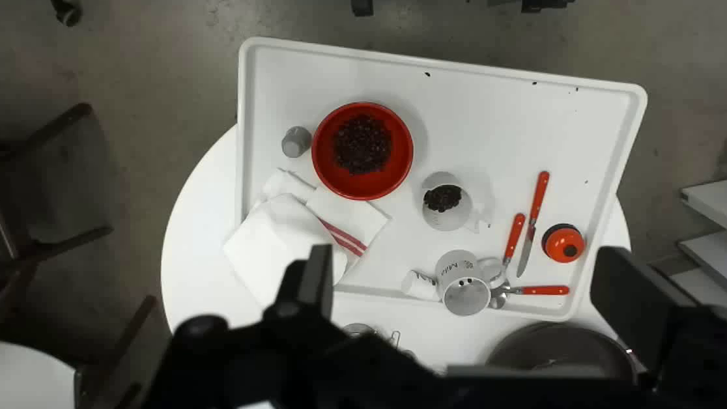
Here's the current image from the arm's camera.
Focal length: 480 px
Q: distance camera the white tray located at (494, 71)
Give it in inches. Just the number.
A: 29.8
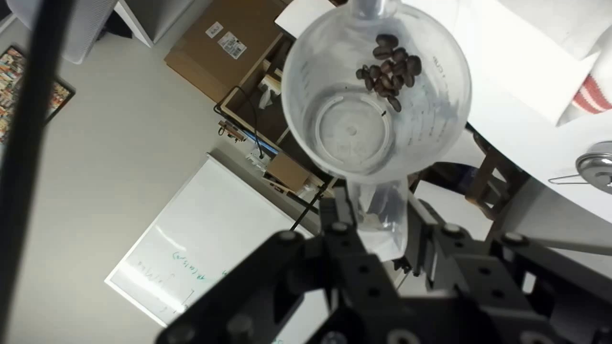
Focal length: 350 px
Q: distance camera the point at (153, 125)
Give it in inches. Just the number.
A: 97.8
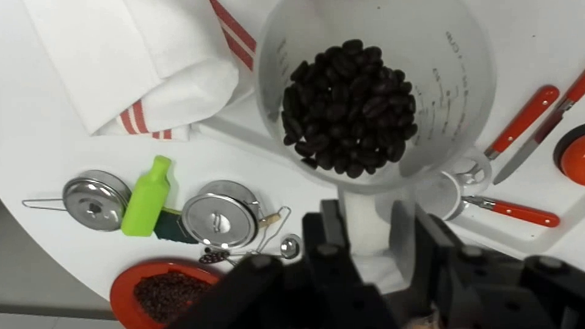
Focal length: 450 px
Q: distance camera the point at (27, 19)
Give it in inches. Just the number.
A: 19.6
